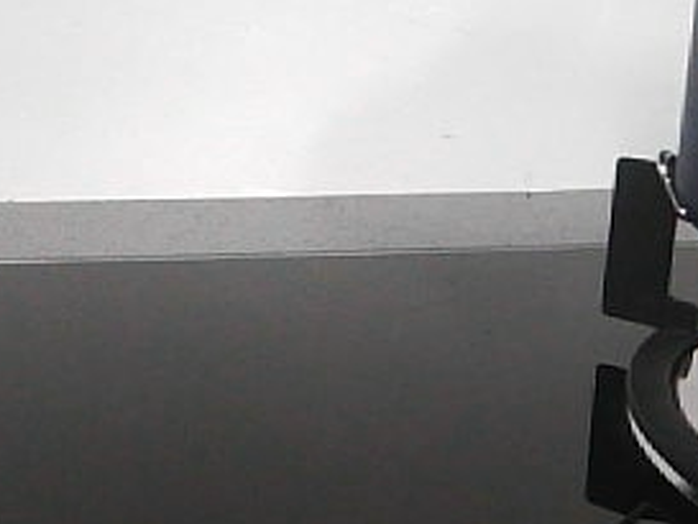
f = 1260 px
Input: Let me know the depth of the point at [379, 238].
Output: 508 millimetres
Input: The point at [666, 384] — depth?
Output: 349 millimetres
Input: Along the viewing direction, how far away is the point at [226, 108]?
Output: 547 millimetres
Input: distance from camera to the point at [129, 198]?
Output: 555 millimetres
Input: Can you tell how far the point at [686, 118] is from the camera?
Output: 316 millimetres
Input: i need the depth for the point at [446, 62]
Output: 552 millimetres
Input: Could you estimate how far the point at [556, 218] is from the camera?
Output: 533 millimetres
